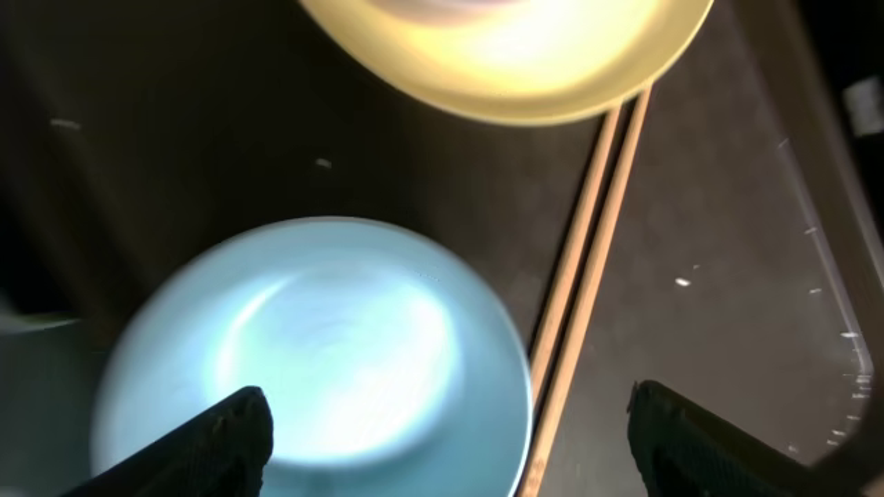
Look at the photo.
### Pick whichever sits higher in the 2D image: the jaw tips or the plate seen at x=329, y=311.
the plate seen at x=329, y=311

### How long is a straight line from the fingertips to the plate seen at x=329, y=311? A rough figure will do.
9 cm

